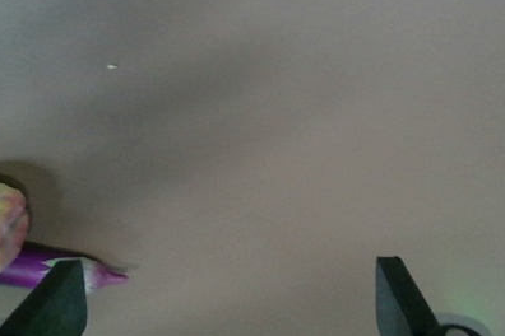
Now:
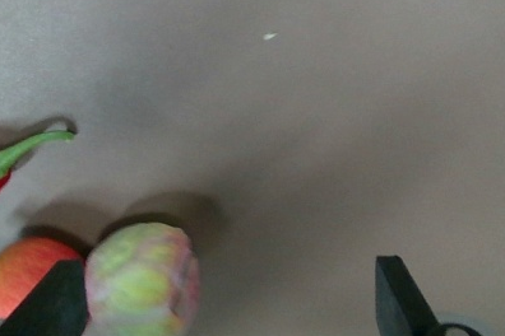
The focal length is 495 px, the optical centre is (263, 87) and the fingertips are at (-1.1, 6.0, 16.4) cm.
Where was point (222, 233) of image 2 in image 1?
[56, 200]
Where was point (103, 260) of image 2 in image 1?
out of view
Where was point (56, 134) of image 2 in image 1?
out of view
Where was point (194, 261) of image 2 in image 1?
[25, 217]
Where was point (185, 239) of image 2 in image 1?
[21, 200]
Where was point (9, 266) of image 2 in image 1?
out of view
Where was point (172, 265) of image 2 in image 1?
[3, 218]
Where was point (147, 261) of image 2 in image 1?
out of view
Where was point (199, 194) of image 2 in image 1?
[41, 167]
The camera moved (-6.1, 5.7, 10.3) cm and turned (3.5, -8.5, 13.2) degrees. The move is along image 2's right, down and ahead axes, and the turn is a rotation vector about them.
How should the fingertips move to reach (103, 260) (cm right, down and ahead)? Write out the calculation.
Match in image 1: out of view, so can't triangulate
Depth ≈ 30.3 cm
Right of the camera = (x − centre x) × depth / focal length = (103 − 263) × 30.3 / 495 = -9.8 cm
Down from the camera = (y − centre y) × depth / focal length = (260 − 87) × 30.3 / 495 = 10.6 cm
From the fingertips = (right, down, depth) − fingertips = (-9.8, 10.6, 30.3) − (-1.1, 6.0, 16.4) = (-8.7, 4.6, 13.9) cm
Would the fingertips close on that exact spot? no
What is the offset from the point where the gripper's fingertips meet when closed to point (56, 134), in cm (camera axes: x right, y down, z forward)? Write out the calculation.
Match in image 1: out of view, so can't triangulate
Depth ≈ 30.2 cm
Right of the camera = (x − centre x) × depth / focal length = (56 − 263) × 30.2 / 495 = -12.6 cm
Down from the camera = (y − centre y) × depth / focal length = (134 − 87) × 30.2 / 495 = 2.9 cm
From the fingertips = (right, down, depth) − fingertips = (-12.6, 2.9, 30.2) − (-1.1, 6.0, 16.4) = (-11.5, -3.1, 13.8) cm
Would the fingertips close on that exact spot? no
